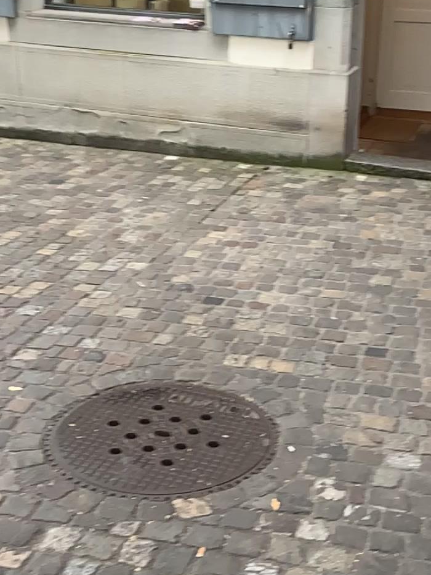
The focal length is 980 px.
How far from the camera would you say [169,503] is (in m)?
2.76

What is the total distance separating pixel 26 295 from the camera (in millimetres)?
4265

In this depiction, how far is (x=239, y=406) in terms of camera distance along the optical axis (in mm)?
3298

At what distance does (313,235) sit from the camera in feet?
16.1

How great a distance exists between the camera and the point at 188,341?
3783 mm

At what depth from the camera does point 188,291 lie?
168 inches

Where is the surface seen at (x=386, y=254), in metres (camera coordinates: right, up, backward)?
(0.80, 0.16, -4.62)

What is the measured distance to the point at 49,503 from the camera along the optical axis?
9.06ft

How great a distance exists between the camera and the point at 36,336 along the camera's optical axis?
386 centimetres

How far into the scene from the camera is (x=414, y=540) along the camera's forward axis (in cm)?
257

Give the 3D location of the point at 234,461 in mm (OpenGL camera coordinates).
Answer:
(56, -524, -2972)

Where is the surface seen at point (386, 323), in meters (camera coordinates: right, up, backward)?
(0.67, -0.14, -3.89)
